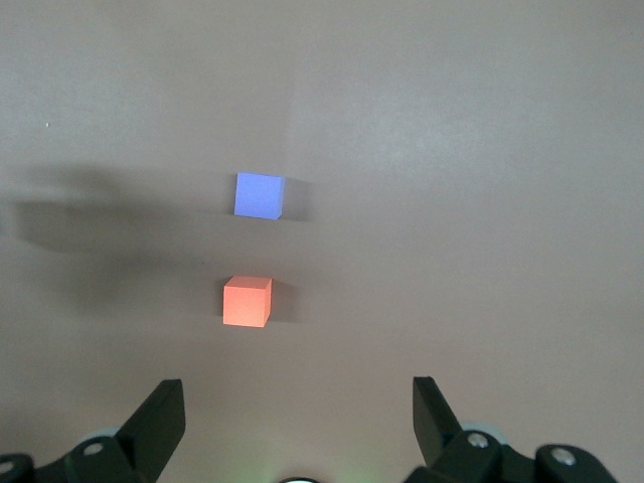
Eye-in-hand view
### How far into the scene is the spot at pixel 416,461, counting from the camera? Roughly is fine.
Close to 69 centimeters.

### Could you figure out which of the spot at pixel 117,128 and the spot at pixel 428,384 is farther away?
The spot at pixel 117,128 lies farther out.

### Camera distance of the spot at pixel 594,454? Roughly is fine.
The camera is 67 centimeters from the spot at pixel 594,454.

